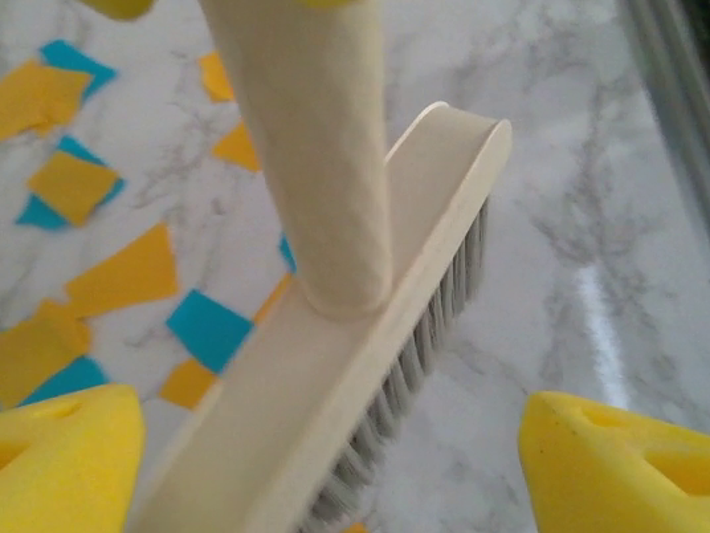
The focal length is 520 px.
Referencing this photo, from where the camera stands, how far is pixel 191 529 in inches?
3.64

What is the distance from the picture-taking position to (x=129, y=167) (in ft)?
1.228

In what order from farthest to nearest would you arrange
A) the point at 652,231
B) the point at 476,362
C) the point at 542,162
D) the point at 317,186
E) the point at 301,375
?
the point at 542,162, the point at 652,231, the point at 476,362, the point at 301,375, the point at 317,186

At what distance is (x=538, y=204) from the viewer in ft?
1.144

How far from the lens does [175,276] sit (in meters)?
0.340

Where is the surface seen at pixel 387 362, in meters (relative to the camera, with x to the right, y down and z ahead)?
(0.007, 0.021, 0.117)

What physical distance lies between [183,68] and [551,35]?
0.292 metres

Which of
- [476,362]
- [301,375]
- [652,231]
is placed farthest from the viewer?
[652,231]

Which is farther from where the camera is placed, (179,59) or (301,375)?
(179,59)

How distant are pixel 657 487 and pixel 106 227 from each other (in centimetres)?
36.3

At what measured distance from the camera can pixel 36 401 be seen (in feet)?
1.016

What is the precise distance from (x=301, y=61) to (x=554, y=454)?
7.1cm

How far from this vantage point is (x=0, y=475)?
6.7 centimetres

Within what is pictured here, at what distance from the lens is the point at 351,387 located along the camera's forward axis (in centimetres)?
10.8

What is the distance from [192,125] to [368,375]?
33.0cm

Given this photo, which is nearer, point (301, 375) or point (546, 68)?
point (301, 375)

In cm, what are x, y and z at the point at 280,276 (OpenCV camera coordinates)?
(-4.9, 0.6, 33.8)

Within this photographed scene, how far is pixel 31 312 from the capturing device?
1.096 ft

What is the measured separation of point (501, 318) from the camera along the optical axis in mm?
321

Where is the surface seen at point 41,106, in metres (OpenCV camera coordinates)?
(-0.252, -0.129, 0.399)

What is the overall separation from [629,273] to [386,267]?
277 mm

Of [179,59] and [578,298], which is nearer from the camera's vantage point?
[578,298]

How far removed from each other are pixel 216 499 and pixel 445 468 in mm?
220
